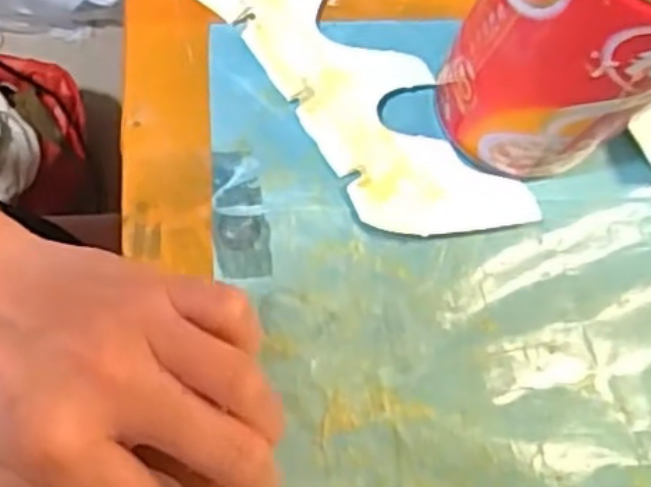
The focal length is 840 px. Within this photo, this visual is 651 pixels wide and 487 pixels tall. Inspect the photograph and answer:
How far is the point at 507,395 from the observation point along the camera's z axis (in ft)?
0.980

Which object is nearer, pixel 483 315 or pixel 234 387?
pixel 234 387

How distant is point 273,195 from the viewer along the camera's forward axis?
30.8 cm

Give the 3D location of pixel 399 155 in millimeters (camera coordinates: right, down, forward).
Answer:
(26, -32, 312)

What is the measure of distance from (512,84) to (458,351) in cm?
9.4

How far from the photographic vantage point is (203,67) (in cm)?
31.8

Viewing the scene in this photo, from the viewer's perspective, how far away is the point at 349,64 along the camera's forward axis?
32.0cm

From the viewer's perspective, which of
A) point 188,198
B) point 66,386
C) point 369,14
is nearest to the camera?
point 66,386

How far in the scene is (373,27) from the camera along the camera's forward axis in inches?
13.06

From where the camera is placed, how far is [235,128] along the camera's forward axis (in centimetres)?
31.4

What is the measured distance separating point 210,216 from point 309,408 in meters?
0.076

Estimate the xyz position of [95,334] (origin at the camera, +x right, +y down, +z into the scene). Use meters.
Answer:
(-0.066, 0.026, 0.236)

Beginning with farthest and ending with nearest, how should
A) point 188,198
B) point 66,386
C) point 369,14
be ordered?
point 369,14 → point 188,198 → point 66,386

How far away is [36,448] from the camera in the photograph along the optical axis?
21.9 cm

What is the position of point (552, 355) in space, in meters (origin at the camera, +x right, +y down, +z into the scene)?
(0.077, 0.039, 0.305)

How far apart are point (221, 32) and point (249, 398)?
0.154 m

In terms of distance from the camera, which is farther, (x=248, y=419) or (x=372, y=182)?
(x=372, y=182)

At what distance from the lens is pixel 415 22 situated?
1.105 ft

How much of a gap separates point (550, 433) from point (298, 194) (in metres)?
0.119

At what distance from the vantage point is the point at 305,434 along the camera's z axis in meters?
0.288

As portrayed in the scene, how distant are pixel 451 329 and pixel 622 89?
0.329ft

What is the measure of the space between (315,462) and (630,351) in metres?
0.116

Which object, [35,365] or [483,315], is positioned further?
[483,315]
